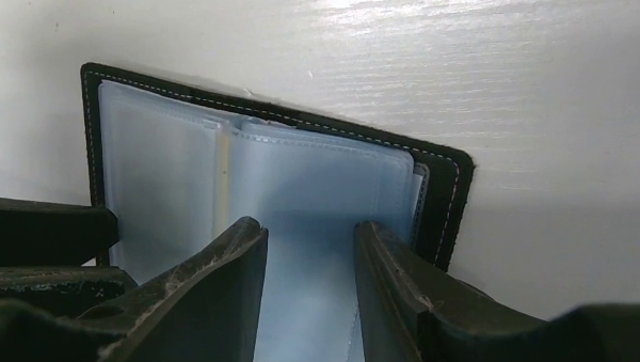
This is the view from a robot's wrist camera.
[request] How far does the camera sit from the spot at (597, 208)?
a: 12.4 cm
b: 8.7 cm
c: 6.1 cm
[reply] a
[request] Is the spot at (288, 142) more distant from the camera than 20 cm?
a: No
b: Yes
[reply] a
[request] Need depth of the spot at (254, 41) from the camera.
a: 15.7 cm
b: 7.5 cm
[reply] a
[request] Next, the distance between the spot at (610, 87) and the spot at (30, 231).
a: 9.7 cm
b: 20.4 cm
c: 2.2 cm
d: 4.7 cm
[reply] b
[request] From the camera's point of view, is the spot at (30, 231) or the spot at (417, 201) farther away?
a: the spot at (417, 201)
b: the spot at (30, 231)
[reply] b
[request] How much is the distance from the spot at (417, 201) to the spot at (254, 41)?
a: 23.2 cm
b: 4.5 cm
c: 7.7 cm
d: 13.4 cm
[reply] c
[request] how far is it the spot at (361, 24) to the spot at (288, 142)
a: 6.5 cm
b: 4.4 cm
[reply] b
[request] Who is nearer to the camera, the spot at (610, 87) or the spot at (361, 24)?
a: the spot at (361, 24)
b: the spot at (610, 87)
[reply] b
